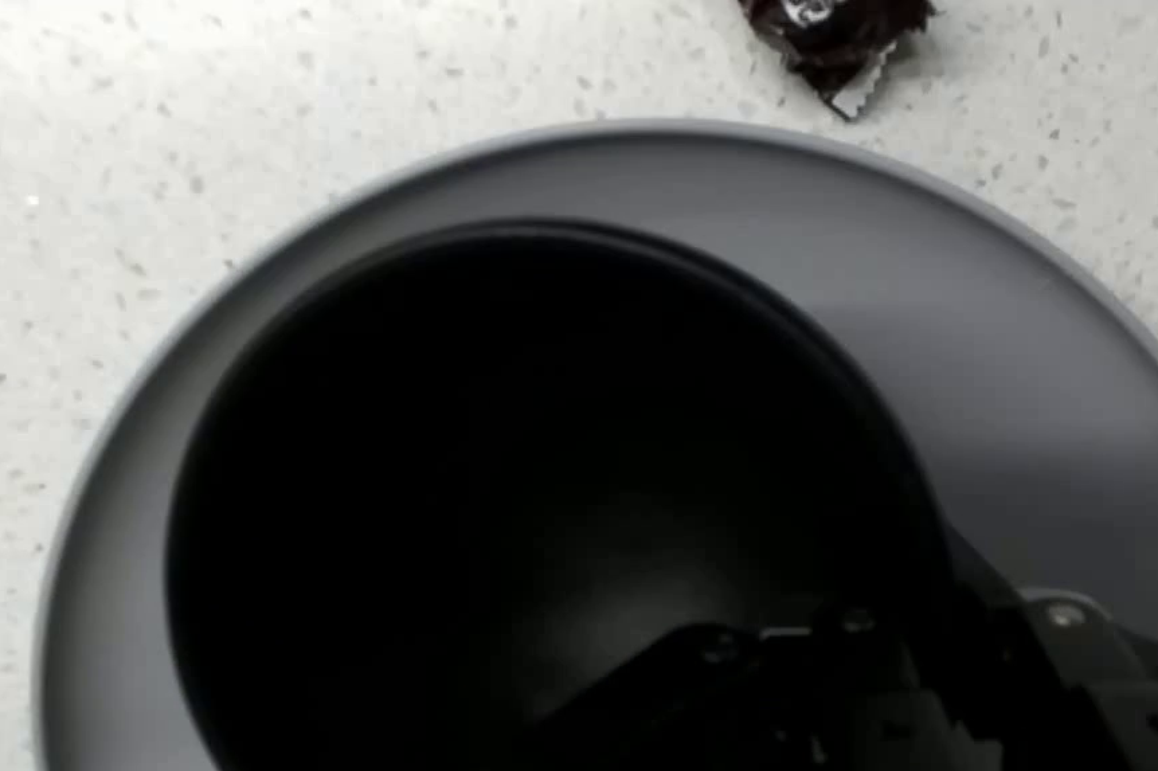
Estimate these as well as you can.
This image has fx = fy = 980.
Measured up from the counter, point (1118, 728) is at 12.0 cm.
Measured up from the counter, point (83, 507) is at 1.7 cm.
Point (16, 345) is 0.0 cm above the counter.
